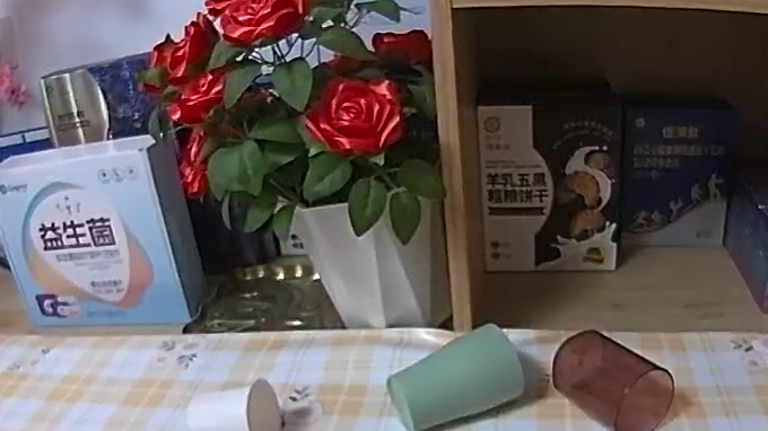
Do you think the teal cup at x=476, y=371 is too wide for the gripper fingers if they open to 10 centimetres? No.
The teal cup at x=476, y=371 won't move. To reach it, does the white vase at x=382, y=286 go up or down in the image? down
